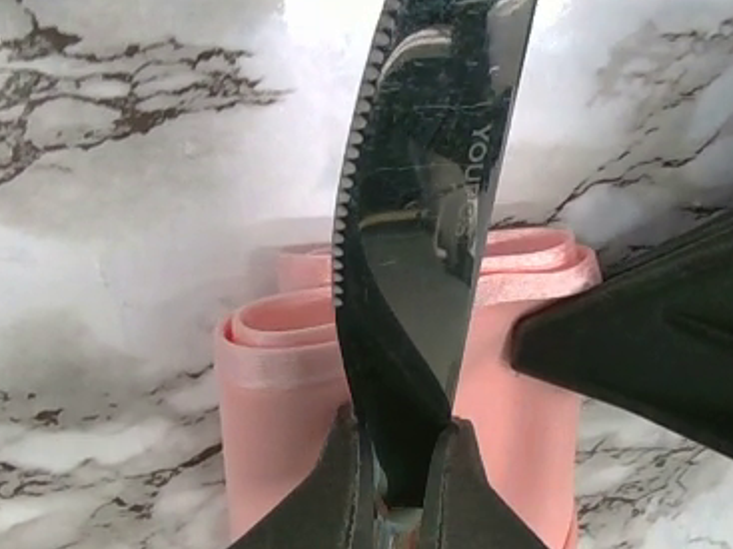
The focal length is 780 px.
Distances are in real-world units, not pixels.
Prompt: Any idea how far the spot at (542, 320) is from the spot at (306, 238)?
Response: 54 mm

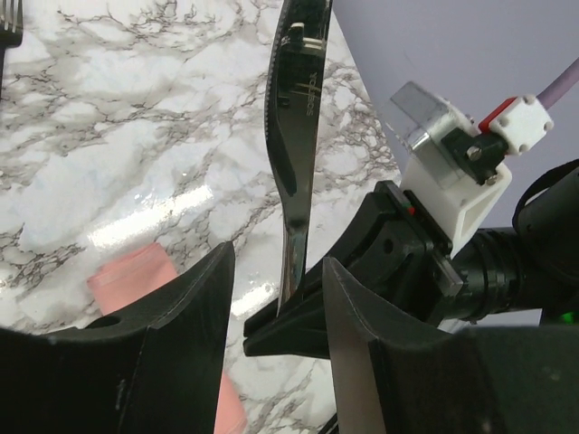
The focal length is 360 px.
Prompt: Any idea how far the spot at (365, 115) is from the spot at (357, 417)?
Response: 656 mm

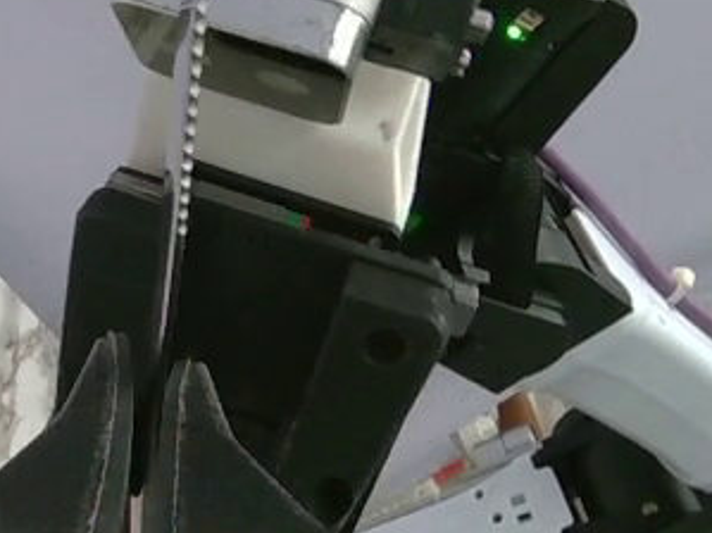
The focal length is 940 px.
Prompt: Any idea how far the spot at (536, 360) is from the spot at (503, 134)?
Response: 76 mm

